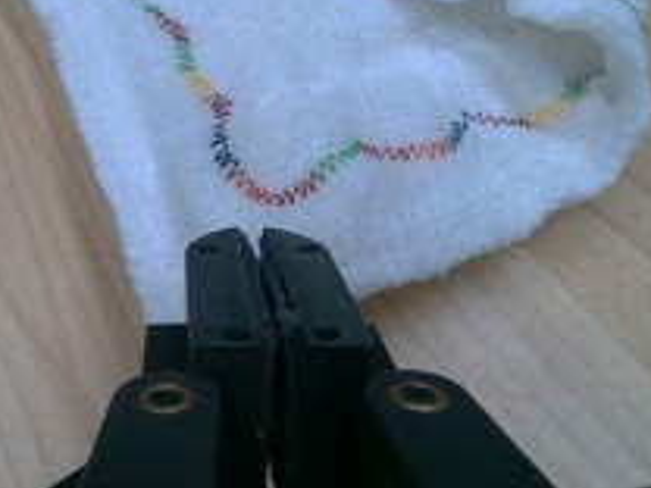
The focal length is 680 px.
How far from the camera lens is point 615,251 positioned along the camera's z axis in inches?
6.07

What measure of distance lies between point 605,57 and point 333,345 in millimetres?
102

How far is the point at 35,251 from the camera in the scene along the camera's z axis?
0.133m

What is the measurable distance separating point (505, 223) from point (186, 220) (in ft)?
0.190

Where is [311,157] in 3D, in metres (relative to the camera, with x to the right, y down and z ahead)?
(-0.003, -0.016, 0.131)

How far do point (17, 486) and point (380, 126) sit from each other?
0.096m

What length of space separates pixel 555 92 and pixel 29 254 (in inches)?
4.51

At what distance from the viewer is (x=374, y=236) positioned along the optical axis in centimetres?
12.3

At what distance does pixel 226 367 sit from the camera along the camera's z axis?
0.072m

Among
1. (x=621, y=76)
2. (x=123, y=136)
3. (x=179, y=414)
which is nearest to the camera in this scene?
(x=179, y=414)

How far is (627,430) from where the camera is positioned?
137 mm

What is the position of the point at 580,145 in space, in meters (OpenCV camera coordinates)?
(0.048, -0.019, 0.143)

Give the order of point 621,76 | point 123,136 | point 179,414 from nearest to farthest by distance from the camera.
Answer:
point 179,414, point 123,136, point 621,76

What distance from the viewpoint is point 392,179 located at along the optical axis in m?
0.131

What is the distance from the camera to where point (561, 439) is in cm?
13.4

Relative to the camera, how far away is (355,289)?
0.117 metres

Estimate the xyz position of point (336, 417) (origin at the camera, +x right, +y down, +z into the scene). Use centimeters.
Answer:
(0.1, 1.9, 7.6)

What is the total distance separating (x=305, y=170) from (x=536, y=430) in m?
0.064

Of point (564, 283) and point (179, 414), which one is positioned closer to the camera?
point (179, 414)

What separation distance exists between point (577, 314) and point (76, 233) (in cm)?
10.2

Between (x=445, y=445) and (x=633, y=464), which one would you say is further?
(x=633, y=464)

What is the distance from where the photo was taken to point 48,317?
12.7cm
